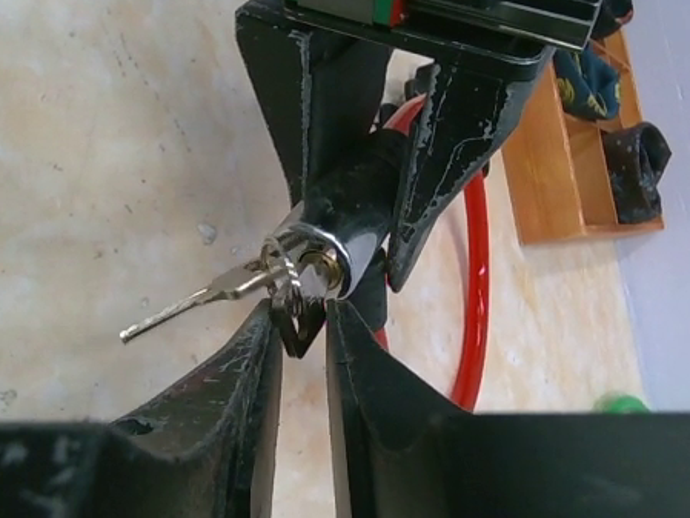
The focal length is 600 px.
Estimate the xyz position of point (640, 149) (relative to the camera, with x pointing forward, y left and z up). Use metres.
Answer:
(0.526, -0.256, 0.095)

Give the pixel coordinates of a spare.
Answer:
(177,306)

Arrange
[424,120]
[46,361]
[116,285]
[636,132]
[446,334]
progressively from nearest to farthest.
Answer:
[424,120], [46,361], [116,285], [446,334], [636,132]

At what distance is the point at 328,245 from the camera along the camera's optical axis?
0.484ft

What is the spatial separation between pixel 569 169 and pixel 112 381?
0.347 m

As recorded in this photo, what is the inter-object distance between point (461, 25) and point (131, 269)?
0.135 meters

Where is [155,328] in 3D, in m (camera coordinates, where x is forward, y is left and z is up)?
(0.206, 0.065, -0.024)

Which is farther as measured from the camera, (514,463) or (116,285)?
(116,285)

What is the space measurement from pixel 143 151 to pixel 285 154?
7.1 centimetres

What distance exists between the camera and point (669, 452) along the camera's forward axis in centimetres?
3.5

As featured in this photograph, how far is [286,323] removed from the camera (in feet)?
0.448

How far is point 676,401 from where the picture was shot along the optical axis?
628 mm

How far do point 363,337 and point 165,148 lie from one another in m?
0.137

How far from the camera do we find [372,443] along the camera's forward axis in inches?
2.55

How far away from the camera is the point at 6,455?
0.033m

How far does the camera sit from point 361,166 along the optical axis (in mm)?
168

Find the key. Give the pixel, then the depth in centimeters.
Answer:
(291, 322), 13.8 centimeters

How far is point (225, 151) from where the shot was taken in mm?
243

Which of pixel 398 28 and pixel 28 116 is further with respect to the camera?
pixel 28 116
